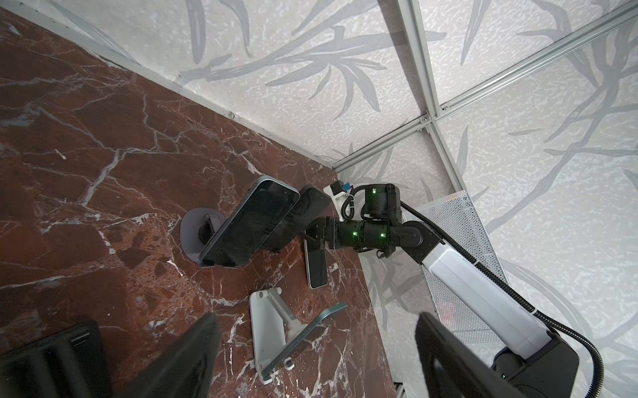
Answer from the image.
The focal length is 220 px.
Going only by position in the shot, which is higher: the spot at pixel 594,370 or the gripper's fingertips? the gripper's fingertips
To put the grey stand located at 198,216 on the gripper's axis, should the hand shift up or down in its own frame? down
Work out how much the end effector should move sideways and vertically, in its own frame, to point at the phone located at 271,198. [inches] 2.2 to the left and 1.6 down
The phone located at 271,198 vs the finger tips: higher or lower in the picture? higher
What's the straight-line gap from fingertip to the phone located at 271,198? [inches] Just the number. 8.1
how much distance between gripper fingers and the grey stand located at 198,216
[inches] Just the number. 12.4
